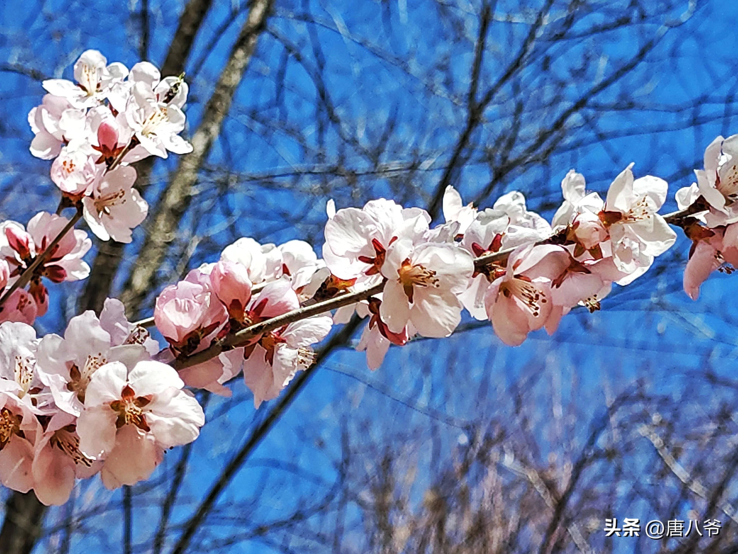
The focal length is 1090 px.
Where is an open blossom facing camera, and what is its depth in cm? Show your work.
Position in the image: (135, 419)
Edges: (97, 459), (178, 376)
Apparent span = sqrt((178 - 97)^2 + (459 - 376)^2) = 116 px
True span ≈ 2.5 cm
Distance = focal length * true span / apparent span = 1090 * 2.5 / 116 = 23.5 cm
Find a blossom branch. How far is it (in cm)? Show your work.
Position in the image: (277, 324)
Edges: (174, 364), (384, 283)
Apparent span = sqrt((384 - 174)^2 + (364 - 283)^2) = 225 px
True span ≈ 5.0 cm
Distance = focal length * true span / apparent span = 1090 * 5.0 / 225 = 24.2 cm
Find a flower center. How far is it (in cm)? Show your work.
Position in the image: (84, 374)
Edges: (72, 391), (100, 352)
Apparent span = sqrt((100 - 72)^2 + (391 - 352)^2) = 48 px
True span ≈ 1.1 cm
Distance = focal length * true span / apparent span = 1090 * 1.1 / 48 = 25.0 cm
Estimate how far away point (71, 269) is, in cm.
31.9
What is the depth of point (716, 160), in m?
0.259
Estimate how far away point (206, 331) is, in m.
0.248
